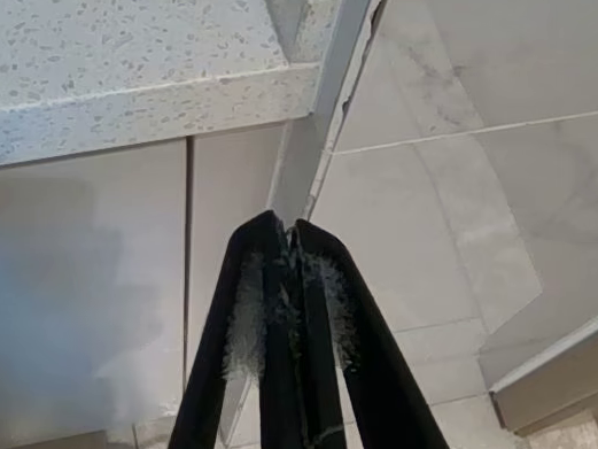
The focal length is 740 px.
Is the spot at pixel (124, 350) more distant from the camera than 16 inches? Answer yes or no.
yes

Is the spot at pixel (85, 230) more distant from the camera than 20 inches? Answer yes or no.
no

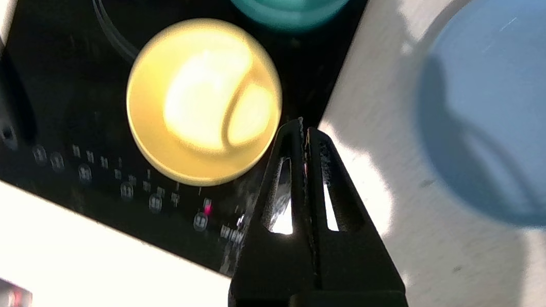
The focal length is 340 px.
Is the spot at pixel (26, 124) more distant from the camera than 7 inches? Answer yes or no.
yes

Is the spot at pixel (17, 228) more distant from the camera than 9 inches? Answer yes or no.
yes

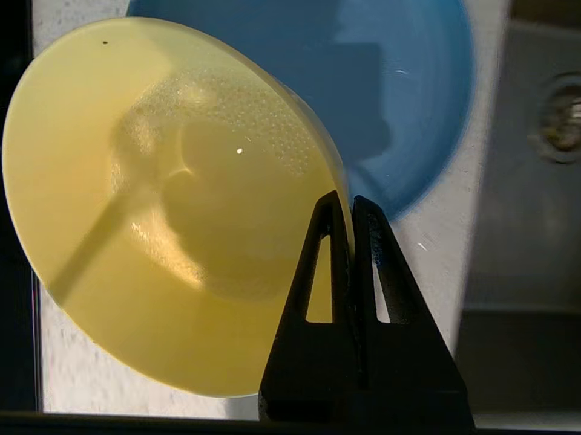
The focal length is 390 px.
Is the spot at pixel (126, 94) more distant from the camera than 3.2 inches? Answer yes or no.
yes

Is the spot at pixel (425, 256) more distant from the camera than 20 inches? Answer yes or no.
no

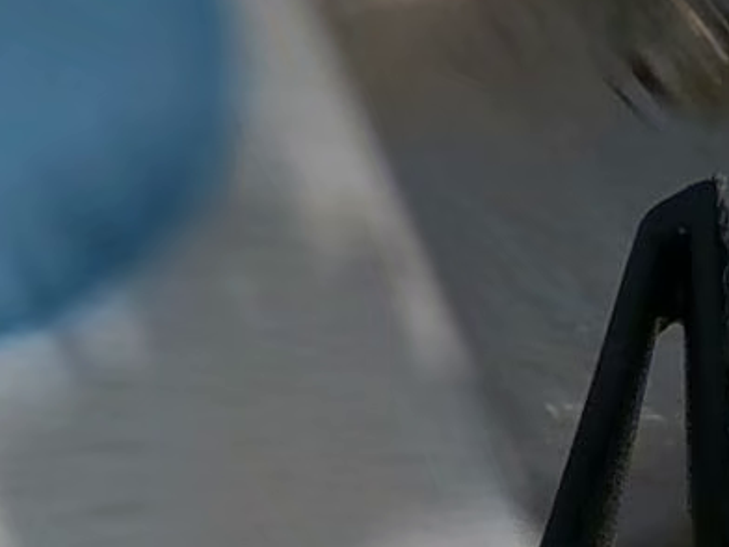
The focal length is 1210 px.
Is the spot at pixel (480, 438) more distant from the camera than 30 inches? Answer yes or no.
no

Is the spot at pixel (568, 402) more distant from the camera than 40 inches? Answer yes or no.
no

